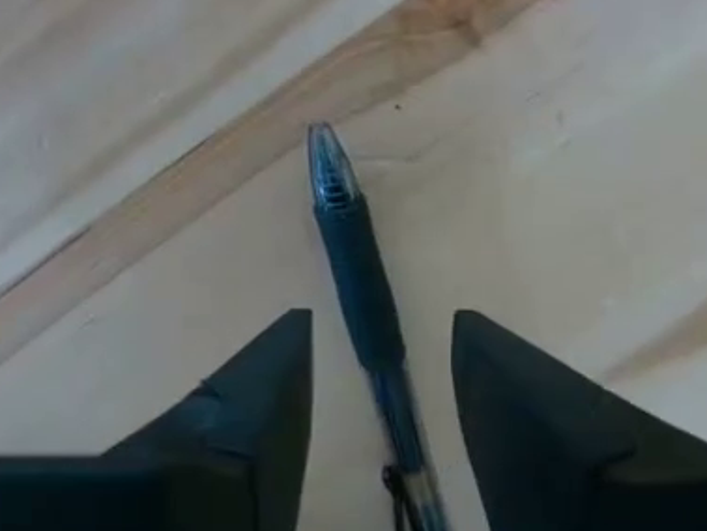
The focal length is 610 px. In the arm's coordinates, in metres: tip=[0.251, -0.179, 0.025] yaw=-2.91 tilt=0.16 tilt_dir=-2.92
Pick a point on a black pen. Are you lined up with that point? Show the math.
Black pen: pixel (360, 270)
Spot straight below the gripper: (371, 302)
Offset right in the picture ≈ -0.002 m
Offset up in the picture ≈ 0.008 m
Picture right, in the arm's axes = (cos(yaw), sin(yaw)) = (cos(-2.91), sin(-2.91)) = (-0.973, -0.230)
Picture up, in the arm's axes = (-sin(yaw), cos(yaw)) = (0.230, -0.973)
Move = offset right × picture right + offset up × picture up = -0.002 × (-0.973, -0.230) + 0.008 × (0.230, -0.973) = (0.004, -0.007) m
Goal = tip + move = (0.251, -0.179) + (0.004, -0.007) = (0.255, -0.186) m
Length of the move = √(0.004² + (-0.007)²) = 0.008 m
Lined up (within 0.02 m)? 0.008 < 0.02, so yes
